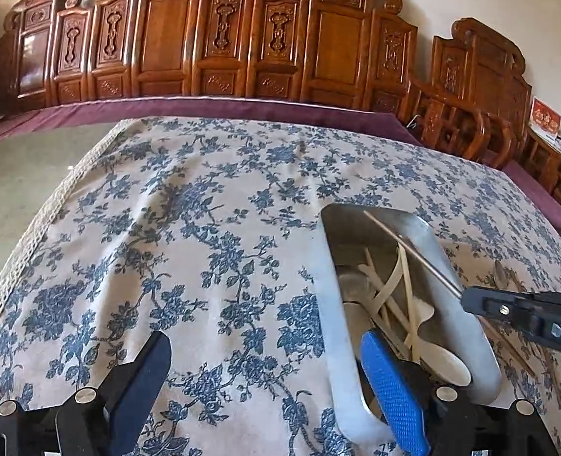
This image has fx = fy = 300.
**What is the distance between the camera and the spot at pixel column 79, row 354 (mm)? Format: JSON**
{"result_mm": 181}

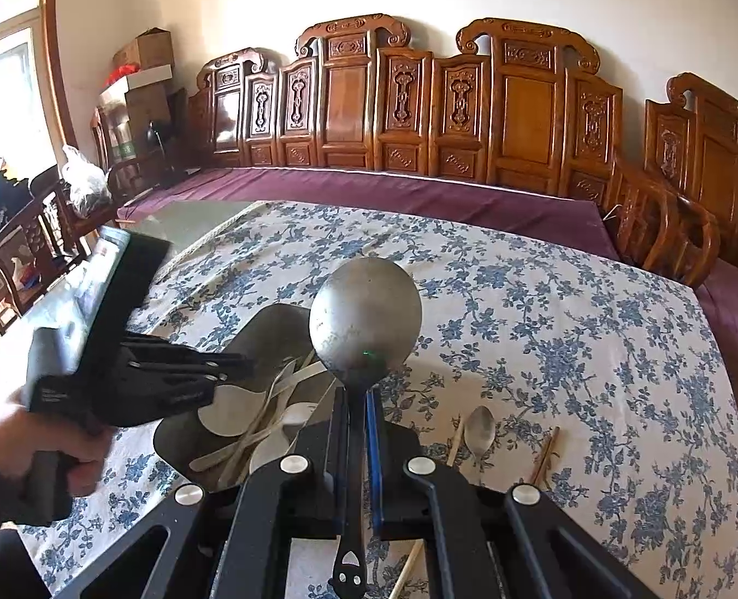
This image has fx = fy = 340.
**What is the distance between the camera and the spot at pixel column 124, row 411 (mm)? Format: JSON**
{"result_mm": 137}

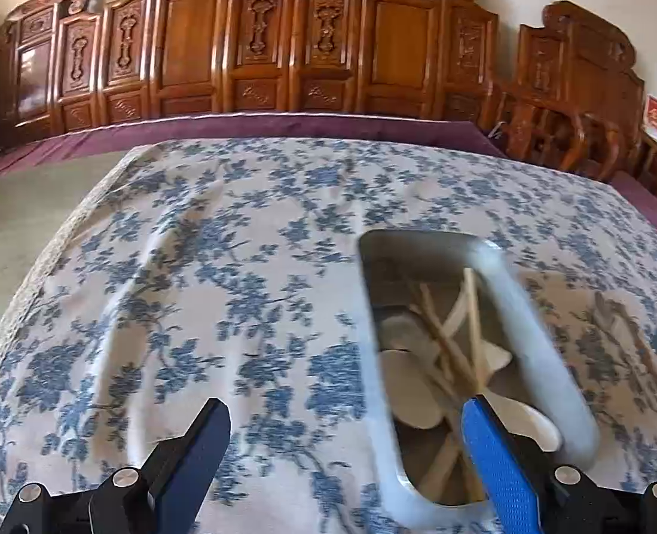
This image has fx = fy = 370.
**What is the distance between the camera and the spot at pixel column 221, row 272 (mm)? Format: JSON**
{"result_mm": 314}

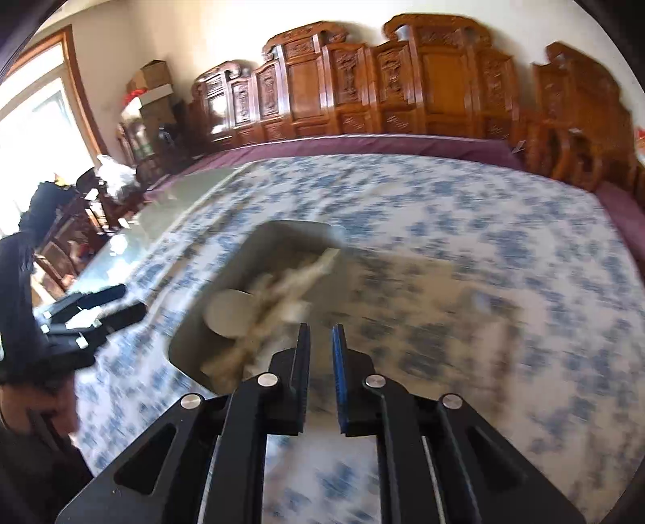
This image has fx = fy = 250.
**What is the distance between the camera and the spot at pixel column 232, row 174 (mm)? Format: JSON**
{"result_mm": 649}

